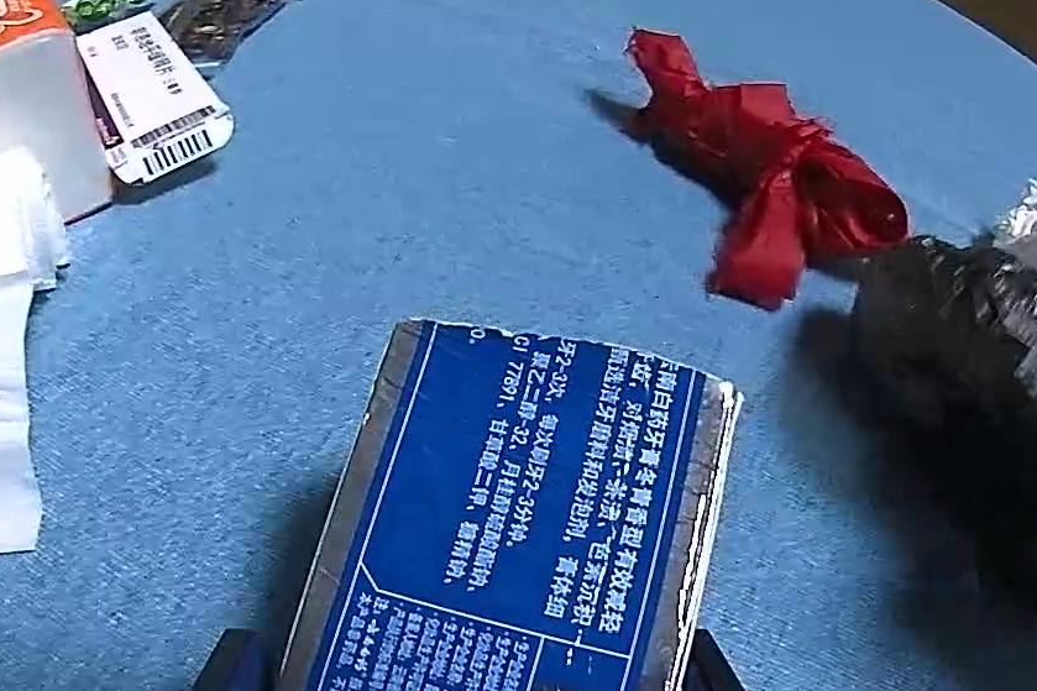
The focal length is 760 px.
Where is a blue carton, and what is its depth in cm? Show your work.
Position in the image: (477, 685)
Edge pixels: (308, 580), (681, 675)
Span in the image = sqrt((681 - 308)**2 + (675 - 580)**2) = 385 px
Real span ~ 5.6 cm
Depth = focal length * real span / span in the image = 760 * 5.6 / 385 = 11.1 cm
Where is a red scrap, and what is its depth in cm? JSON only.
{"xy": [807, 194], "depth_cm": 23.5}
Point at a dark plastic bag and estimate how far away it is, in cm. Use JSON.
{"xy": [986, 367], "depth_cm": 16.1}
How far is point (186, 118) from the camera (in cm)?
23.4
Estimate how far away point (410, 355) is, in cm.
12.4
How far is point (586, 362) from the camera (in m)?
0.12
